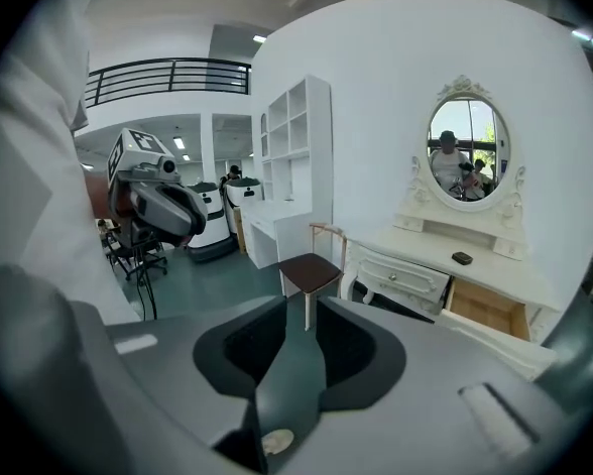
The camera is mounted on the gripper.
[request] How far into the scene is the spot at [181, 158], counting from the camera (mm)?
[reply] I'd say 3015 millimetres.
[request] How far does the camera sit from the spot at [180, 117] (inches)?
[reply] Somewhere near 73 inches.
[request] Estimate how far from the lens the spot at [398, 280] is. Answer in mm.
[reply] Estimated at 569 millimetres.
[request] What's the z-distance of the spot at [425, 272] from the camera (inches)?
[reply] Its depth is about 19 inches.
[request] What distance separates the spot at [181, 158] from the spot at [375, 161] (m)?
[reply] Close to 4.27 metres.
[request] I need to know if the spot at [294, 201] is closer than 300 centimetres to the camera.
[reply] yes
